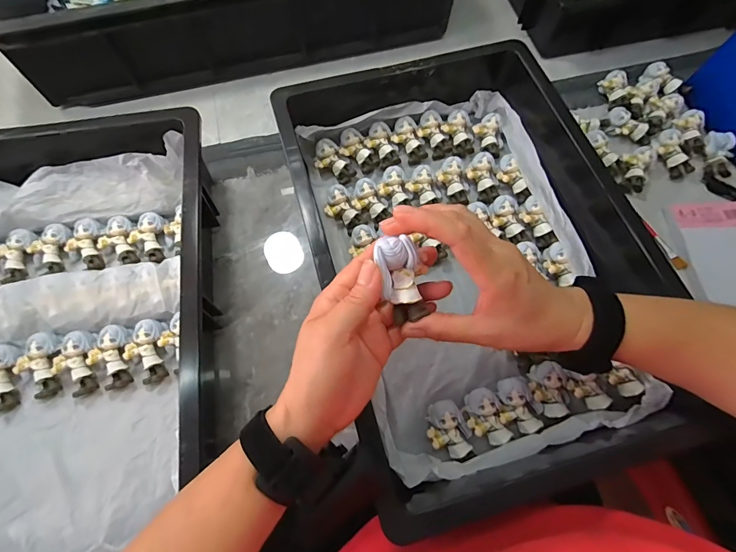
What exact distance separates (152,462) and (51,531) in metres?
0.088

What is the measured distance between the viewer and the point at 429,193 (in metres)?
0.453

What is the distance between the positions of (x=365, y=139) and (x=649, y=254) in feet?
1.076

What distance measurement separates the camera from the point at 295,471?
23.1 centimetres

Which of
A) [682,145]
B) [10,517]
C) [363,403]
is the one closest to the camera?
[363,403]

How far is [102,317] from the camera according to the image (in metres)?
0.387

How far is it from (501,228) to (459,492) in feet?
0.920

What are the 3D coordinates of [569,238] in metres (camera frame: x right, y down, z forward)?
(0.220, -0.041, 0.424)

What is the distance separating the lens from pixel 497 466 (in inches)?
13.33

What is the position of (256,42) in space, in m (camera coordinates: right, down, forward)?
(-0.154, -0.322, 0.517)

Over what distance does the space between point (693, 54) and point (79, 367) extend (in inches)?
34.20

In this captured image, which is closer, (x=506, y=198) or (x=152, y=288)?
(x=152, y=288)

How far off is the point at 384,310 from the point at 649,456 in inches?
23.11

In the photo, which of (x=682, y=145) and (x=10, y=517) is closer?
(x=10, y=517)

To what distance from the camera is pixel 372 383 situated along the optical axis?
277mm

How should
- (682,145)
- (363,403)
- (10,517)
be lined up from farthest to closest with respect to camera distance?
(682,145) → (10,517) → (363,403)

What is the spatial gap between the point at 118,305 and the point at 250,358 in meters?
0.147

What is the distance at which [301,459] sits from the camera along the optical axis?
0.759 feet

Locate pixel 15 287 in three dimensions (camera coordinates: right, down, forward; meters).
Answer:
(-0.374, 0.012, 0.391)

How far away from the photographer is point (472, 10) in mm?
616

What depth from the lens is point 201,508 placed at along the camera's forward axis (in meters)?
0.224

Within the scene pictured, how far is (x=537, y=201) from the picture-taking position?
0.444 meters

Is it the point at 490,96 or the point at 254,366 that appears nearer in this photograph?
the point at 254,366
